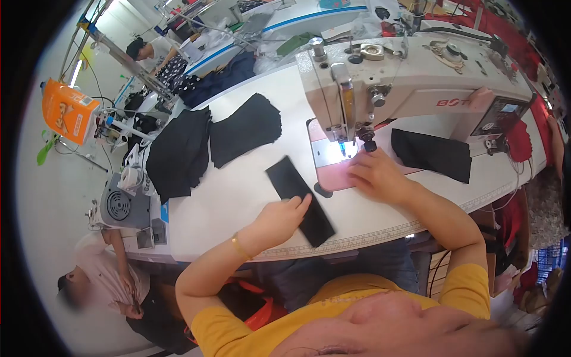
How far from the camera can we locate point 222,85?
66.5 centimetres

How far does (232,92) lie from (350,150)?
44.4cm

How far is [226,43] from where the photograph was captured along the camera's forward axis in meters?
0.661

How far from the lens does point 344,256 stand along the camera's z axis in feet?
1.904

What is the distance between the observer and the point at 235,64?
2.118ft

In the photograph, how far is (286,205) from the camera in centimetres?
31.1

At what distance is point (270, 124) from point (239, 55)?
531 millimetres

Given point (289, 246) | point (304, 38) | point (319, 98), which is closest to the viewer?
point (319, 98)

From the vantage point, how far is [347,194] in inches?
13.76

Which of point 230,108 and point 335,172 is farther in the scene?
point 230,108

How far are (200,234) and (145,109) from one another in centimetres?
104.2

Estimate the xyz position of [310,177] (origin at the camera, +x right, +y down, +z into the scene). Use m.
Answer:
(0.029, -0.019, 0.384)

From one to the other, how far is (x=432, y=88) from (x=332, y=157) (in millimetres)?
254

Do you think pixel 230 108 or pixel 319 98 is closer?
pixel 319 98

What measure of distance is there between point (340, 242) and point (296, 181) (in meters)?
0.155

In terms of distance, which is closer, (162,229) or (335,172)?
(335,172)

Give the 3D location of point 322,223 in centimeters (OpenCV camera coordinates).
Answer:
(5.0, 7.3, 34.7)

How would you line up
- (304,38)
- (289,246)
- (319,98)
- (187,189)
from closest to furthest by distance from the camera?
(319,98), (289,246), (187,189), (304,38)

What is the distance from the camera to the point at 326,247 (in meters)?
0.345

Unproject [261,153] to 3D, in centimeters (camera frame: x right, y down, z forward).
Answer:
(-8.6, -7.9, 43.1)

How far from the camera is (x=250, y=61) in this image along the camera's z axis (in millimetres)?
639

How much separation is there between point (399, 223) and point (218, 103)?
631 millimetres

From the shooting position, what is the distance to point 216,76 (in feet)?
2.235
